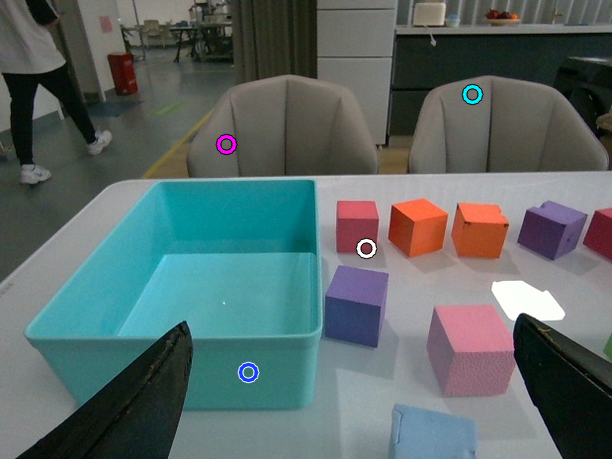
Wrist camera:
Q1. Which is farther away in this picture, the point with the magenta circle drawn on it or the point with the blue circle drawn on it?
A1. The point with the magenta circle drawn on it

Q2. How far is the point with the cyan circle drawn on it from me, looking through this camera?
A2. Approx. 102.3 cm

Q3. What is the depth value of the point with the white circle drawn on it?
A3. Approx. 58.1 cm

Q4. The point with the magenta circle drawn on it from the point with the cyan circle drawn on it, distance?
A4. Approx. 64.8 cm

